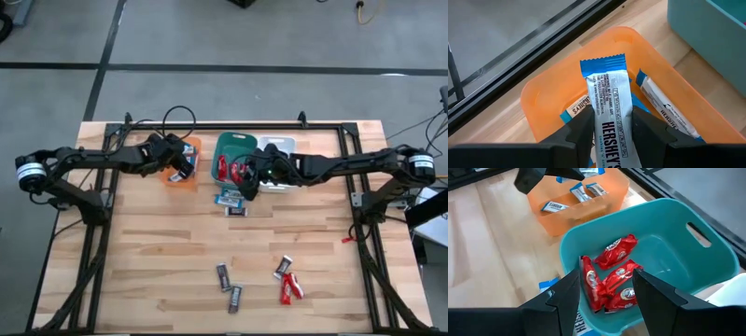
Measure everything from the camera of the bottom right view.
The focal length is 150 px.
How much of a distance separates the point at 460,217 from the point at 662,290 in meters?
0.438

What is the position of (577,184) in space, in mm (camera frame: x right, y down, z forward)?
(-43, -156, 356)

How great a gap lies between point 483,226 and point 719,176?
2.031 metres

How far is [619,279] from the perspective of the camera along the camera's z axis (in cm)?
22.6

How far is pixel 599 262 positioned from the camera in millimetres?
254

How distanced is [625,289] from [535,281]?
6.00 inches

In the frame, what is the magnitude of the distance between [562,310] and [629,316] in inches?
7.10

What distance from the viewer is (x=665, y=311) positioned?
7.0cm

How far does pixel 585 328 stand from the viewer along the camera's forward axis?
211 millimetres

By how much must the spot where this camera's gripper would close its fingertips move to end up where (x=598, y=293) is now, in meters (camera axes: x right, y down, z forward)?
(-0.008, 0.042, 0.110)

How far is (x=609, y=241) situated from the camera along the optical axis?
265mm

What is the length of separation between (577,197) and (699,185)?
1.617m

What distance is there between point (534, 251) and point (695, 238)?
0.905 ft

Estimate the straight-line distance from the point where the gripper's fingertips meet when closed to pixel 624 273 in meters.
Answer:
0.130

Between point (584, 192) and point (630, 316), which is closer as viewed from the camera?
point (630, 316)

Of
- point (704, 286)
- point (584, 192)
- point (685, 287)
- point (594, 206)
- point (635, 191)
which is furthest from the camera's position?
point (635, 191)

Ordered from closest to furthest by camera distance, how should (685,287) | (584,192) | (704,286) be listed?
(704,286)
(685,287)
(584,192)

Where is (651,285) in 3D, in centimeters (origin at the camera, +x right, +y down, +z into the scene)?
(3.0, 1.8, 8.2)

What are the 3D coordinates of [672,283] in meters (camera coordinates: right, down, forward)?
(0.125, 0.052, 0.246)

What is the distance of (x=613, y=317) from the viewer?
0.722 ft

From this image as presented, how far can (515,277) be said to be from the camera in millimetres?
263

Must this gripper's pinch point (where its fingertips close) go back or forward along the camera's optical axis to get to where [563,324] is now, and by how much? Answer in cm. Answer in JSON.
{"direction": "back", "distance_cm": 4.4}

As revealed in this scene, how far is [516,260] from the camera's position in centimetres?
28.0

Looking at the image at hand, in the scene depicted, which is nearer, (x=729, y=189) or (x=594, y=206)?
(x=594, y=206)

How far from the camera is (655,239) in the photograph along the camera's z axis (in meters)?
0.290

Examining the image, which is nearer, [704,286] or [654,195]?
[704,286]

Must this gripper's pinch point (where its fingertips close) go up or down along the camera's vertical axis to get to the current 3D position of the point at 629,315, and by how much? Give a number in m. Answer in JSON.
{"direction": "down", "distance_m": 0.074}
